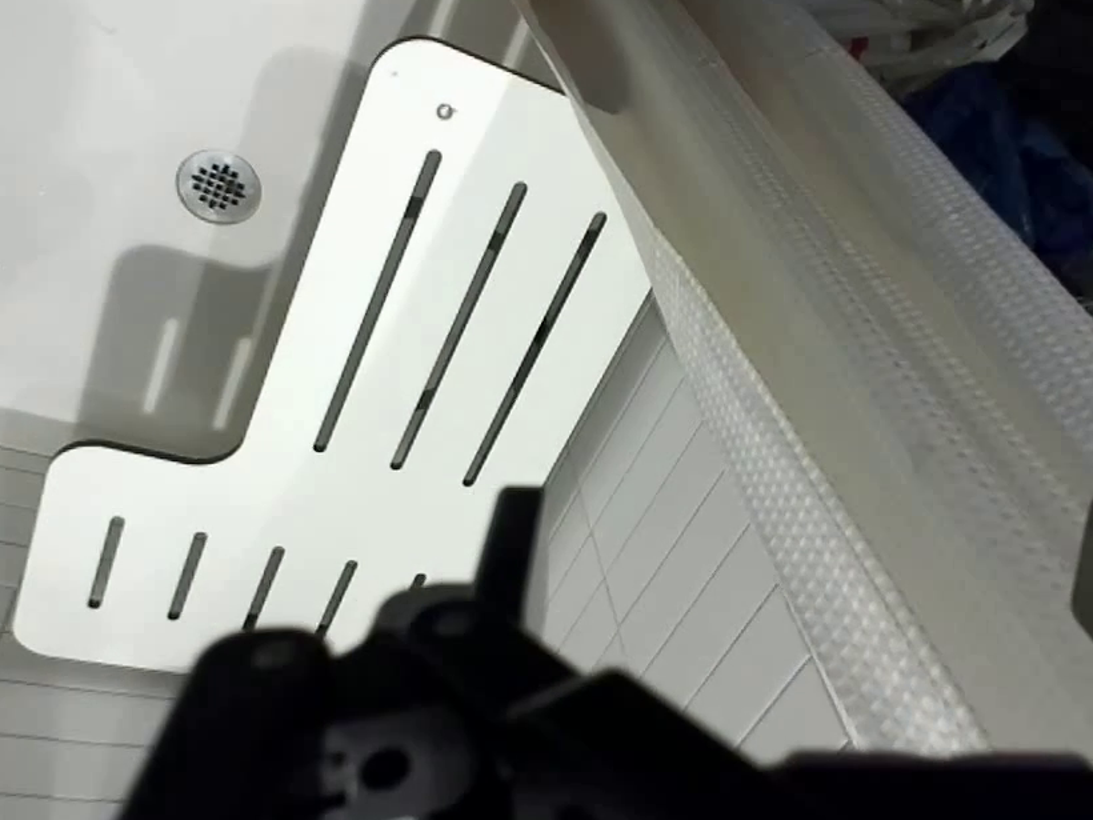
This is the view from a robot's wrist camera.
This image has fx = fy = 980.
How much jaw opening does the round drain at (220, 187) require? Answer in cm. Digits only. 11.4
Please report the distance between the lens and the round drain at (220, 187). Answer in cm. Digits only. 139.9
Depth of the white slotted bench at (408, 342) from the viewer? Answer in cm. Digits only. 104.9
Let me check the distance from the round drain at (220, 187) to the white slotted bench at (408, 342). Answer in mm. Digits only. 554
